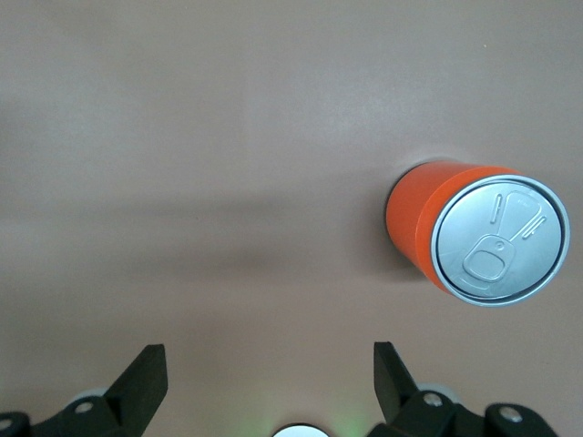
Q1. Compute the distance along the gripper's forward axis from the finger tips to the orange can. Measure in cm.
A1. 26.8

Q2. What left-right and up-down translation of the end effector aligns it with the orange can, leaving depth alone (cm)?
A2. right: 24.8; up: 1.4

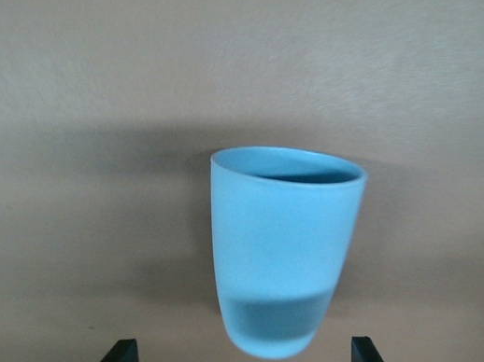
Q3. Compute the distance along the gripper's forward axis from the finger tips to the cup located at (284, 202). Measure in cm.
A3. 1.3

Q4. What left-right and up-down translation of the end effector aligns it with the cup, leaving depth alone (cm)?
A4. right: 1.8; up: 6.4

